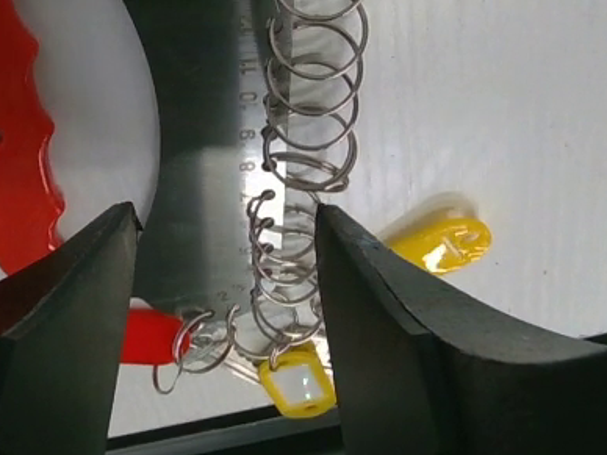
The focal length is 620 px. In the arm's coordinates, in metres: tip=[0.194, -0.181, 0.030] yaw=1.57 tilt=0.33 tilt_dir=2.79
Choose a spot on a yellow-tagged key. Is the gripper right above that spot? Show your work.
Yellow-tagged key: pixel (443, 244)
Spot straight below the gripper: (216, 168)
Error right in the picture ≈ 0.068 m
Error up in the picture ≈ -0.031 m
Picture right, in the arm's axes = (cos(yaw), sin(yaw)) = (cos(1.57), sin(1.57)) = (0.001, 1.000)
Picture up, in the arm's axes = (-sin(yaw), cos(yaw)) = (-1.000, 0.001)
Move = error right · picture right + error up · picture up = 0.068 · (0.001, 1.000) + (-0.031) · (-1.000, 0.001) = (0.031, 0.068) m
New position = tip + move = (0.194, -0.181) + (0.031, 0.068) = (0.225, -0.113) m
Length of the move = √(0.031² + 0.068²) = 0.075 m
Lined up (within 0.02 m)? 0.075 ≥ 0.02, so no
